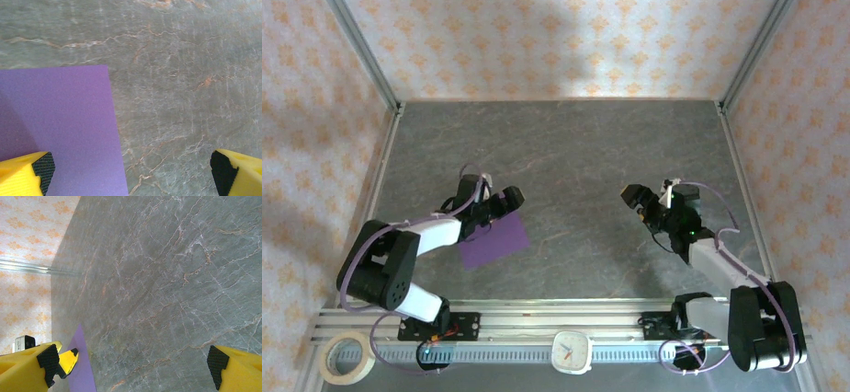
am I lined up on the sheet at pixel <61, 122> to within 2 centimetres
No
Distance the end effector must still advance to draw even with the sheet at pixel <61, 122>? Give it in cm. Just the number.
1.3
